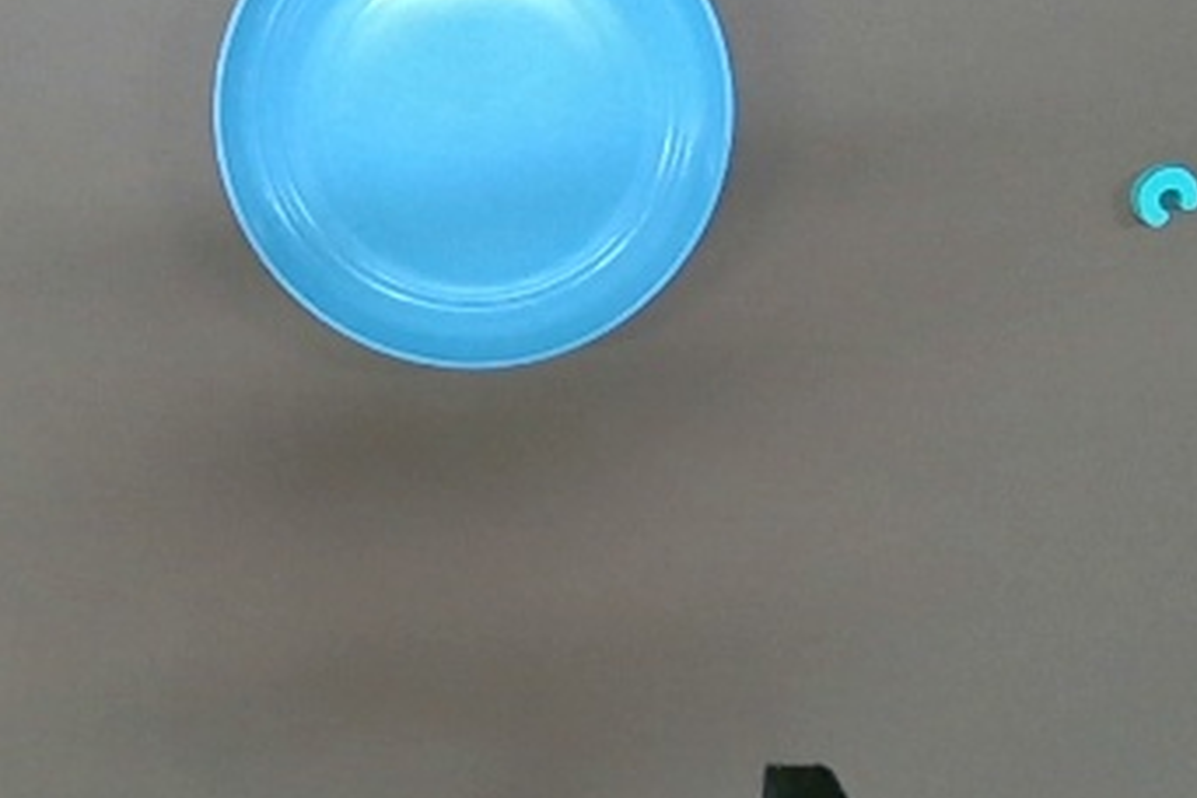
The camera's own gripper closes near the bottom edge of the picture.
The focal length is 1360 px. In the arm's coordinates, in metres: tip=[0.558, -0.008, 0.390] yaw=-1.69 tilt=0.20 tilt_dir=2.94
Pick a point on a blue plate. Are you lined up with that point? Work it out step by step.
Blue plate: pixel (477, 99)
Spot straight below the gripper: (440, 163)
Gap right in the image ≈ 0.015 m
Gap up in the image ≈ 0.025 m
Image right, in the arm's axes = (cos(yaw), sin(yaw)) = (cos(-1.69), sin(-1.69)) = (-0.119, -0.993)
Image up, in the arm's axes = (-sin(yaw), cos(yaw)) = (0.993, -0.119)
Move = gap right · image right + gap up · image up = 0.015 · (-0.119, -0.993) + 0.025 · (0.993, -0.119) = (0.023, -0.018) m
Target = tip + move = (0.558, -0.008) + (0.023, -0.018) = (0.581, -0.026) m
Length of the move = √(0.023² + (-0.018)²) = 0.029 m
Lined up (within 0.02 m)? 0.029 ≥ 0.02, so no
